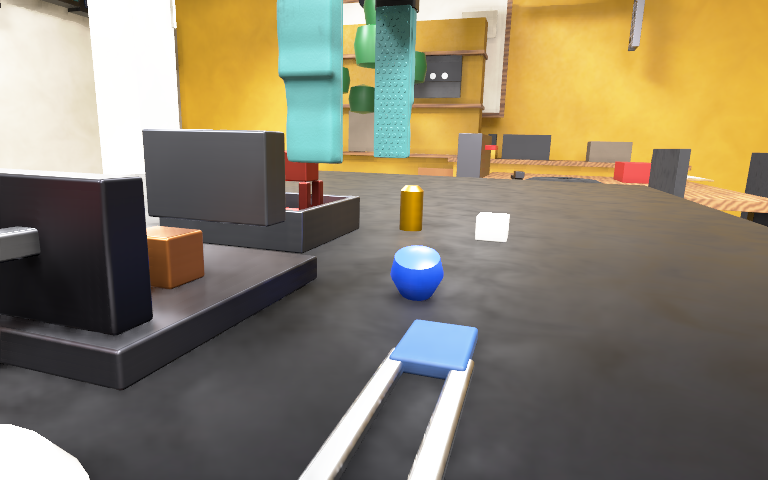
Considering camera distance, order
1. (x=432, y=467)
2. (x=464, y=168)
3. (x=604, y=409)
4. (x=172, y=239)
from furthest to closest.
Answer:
(x=464, y=168) > (x=172, y=239) > (x=604, y=409) > (x=432, y=467)

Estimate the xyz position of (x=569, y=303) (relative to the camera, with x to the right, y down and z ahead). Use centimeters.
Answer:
(12.5, 4.3, 31.5)

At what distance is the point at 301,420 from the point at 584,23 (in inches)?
220.59

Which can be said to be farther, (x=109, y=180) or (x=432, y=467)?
(x=109, y=180)

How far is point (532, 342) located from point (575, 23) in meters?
5.49

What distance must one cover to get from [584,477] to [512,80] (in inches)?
215.95

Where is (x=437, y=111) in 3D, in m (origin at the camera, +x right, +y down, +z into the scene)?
(0.551, -1.323, 4.812)

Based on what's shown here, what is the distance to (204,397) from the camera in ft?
0.61

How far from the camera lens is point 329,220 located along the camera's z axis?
485 mm

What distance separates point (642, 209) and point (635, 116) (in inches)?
184.76

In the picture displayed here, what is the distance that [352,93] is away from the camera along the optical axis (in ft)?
14.40

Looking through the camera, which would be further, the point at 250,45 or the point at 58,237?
the point at 250,45

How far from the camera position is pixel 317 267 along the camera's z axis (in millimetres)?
389

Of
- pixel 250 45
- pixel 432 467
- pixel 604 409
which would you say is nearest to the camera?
pixel 432 467

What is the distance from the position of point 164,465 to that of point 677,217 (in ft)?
2.68

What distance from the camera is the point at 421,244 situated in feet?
1.61

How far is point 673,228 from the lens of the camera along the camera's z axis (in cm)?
64.0

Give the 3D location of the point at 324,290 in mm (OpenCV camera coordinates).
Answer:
(-42, 35, 328)

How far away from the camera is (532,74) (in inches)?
199.48

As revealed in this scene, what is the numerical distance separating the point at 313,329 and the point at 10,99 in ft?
18.41

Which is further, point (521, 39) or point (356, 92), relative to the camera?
point (521, 39)

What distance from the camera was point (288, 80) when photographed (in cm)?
20.5

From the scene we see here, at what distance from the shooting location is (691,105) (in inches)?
183.90
